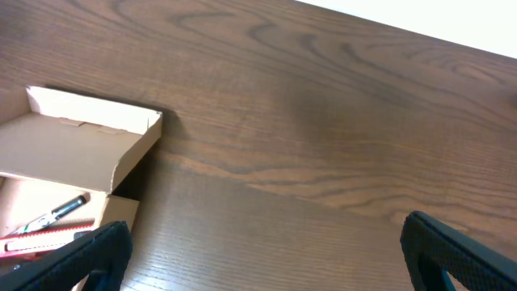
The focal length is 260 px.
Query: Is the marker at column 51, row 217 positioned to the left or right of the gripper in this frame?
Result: The lateral correction needed for the marker at column 51, row 217 is to the left.
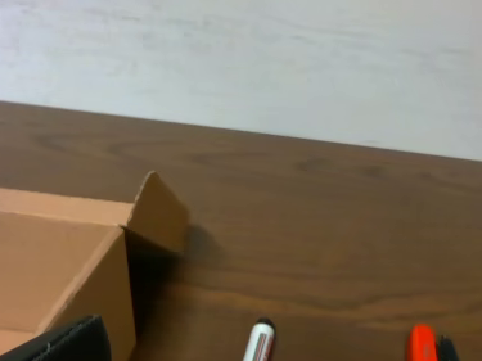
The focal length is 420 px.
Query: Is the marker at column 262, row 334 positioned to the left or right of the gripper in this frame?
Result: The lateral correction needed for the marker at column 262, row 334 is to the left.
